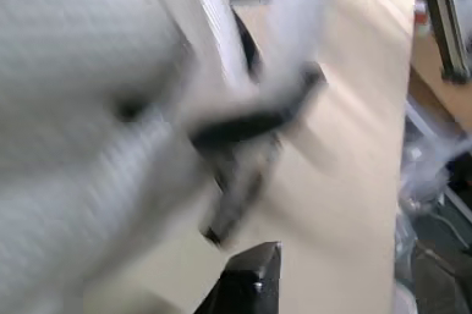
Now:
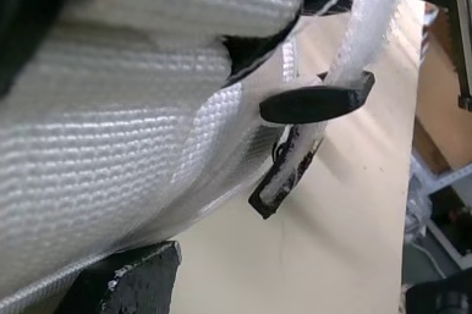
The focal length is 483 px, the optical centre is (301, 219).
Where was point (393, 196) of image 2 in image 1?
[384, 183]
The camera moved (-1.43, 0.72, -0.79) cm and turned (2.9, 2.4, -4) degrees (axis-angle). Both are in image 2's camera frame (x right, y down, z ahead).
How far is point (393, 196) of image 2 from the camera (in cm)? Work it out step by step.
In image 1: (384, 183)
Lens distortion: small
Without the rotation = (384, 183) rotated by (-2.9, -2.4, 4) degrees = (365, 213)
Shift in x = 365 - 393 = -28 px
Pixels from centre = 365 - 301 = 64 px
Depth = (focal length * move right - pixels from centre * move ahead) / shift = (483 * (-1.43) - 64 * (-0.79)) / (-28) = (-690.69 - (-50.56)) / (-28) = -640.13 / (-28) = 22.9 cm
